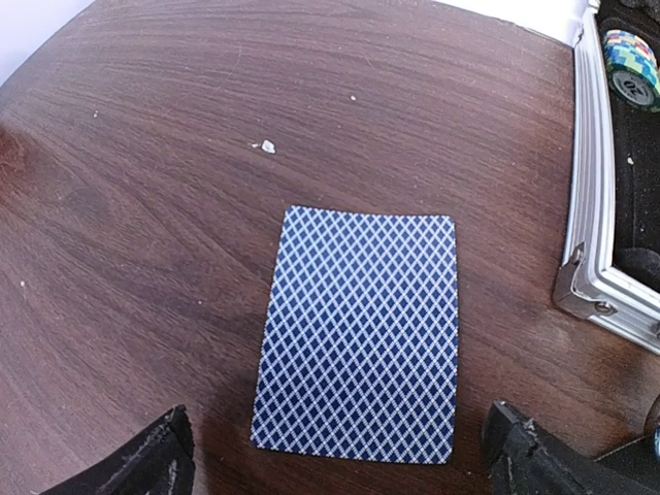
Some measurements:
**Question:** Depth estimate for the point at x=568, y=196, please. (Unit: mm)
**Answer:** 129 millimeters.

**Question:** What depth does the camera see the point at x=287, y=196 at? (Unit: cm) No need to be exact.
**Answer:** 13 centimeters.

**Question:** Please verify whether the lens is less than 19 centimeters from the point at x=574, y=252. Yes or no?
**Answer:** yes

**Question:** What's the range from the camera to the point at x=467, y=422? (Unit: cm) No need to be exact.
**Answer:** Approximately 10 centimeters.

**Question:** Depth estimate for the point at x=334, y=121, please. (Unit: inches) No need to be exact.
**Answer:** Depth: 6 inches.

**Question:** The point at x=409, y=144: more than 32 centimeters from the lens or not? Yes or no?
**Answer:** no

